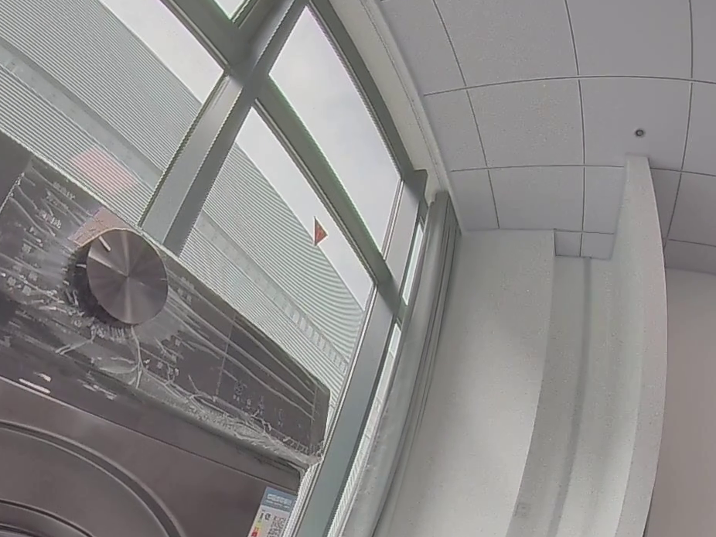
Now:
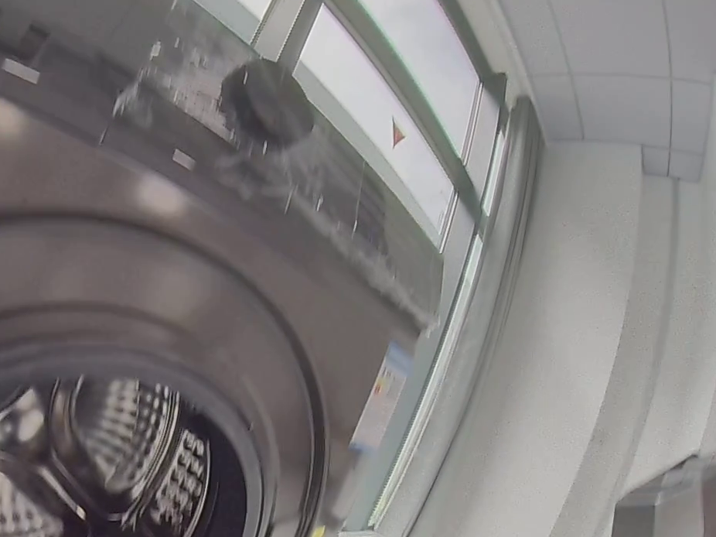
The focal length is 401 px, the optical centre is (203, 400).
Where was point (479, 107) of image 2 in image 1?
[399, 203]
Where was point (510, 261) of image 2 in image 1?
[428, 349]
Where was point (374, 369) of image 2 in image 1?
[248, 518]
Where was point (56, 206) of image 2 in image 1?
out of view
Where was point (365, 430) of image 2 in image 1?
out of view
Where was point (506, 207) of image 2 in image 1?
[423, 298]
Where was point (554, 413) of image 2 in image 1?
[476, 491]
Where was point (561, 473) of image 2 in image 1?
out of view
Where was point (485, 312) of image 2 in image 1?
[404, 399]
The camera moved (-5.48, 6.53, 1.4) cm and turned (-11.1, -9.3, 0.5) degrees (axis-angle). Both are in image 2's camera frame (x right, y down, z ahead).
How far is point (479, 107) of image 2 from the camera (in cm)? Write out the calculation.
Same point in image 1: (399, 203)
Lens distortion: too large to triangulate
Depth ≈ 169.2 cm
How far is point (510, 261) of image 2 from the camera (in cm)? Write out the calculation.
Same point in image 1: (428, 349)
Lens distortion: too large to triangulate
Depth ≈ 189.1 cm
